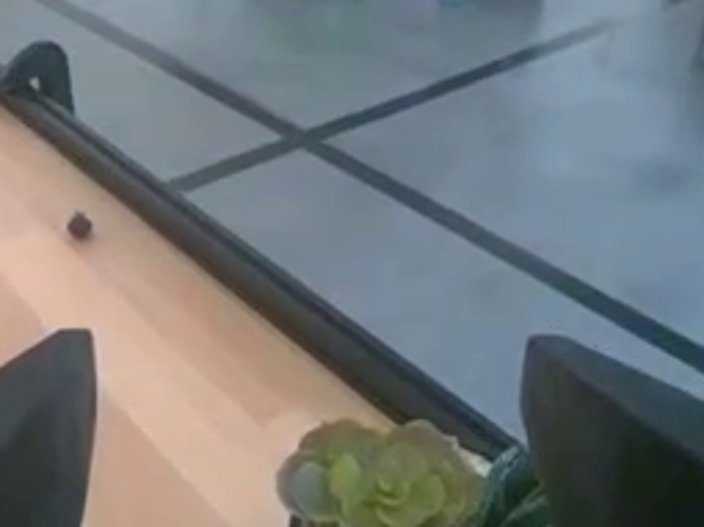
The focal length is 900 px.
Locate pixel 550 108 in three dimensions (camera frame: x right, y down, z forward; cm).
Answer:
(54.9, -43.9, 265.1)

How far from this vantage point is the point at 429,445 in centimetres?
32.1

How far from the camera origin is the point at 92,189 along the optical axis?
1.935 feet

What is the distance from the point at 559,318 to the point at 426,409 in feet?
4.850

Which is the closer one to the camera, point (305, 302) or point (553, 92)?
point (305, 302)

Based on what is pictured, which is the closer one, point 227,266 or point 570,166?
point 227,266

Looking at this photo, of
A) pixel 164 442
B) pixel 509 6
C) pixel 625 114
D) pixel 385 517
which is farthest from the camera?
pixel 509 6

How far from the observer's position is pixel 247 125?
8.020 ft

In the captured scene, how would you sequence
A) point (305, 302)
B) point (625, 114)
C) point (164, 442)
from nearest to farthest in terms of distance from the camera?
1. point (164, 442)
2. point (305, 302)
3. point (625, 114)

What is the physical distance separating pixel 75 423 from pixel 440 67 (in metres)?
2.838

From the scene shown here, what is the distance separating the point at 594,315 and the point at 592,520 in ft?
6.033

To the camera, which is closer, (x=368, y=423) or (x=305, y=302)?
(x=368, y=423)

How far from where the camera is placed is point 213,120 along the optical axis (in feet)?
8.083

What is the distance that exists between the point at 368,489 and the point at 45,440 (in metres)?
0.229

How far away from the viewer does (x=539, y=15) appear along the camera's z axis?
3231 mm

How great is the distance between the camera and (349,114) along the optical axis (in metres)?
2.546

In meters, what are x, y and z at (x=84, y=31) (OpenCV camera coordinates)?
(-0.907, -0.786, 2.935)

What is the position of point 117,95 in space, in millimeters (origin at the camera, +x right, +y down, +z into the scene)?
(-689, -493, 2560)

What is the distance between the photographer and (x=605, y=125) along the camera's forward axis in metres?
2.587

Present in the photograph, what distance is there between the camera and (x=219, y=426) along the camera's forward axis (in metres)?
0.426

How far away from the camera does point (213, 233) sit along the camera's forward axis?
0.528 meters

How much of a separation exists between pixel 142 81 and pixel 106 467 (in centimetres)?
239.0

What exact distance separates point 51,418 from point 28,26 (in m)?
3.169
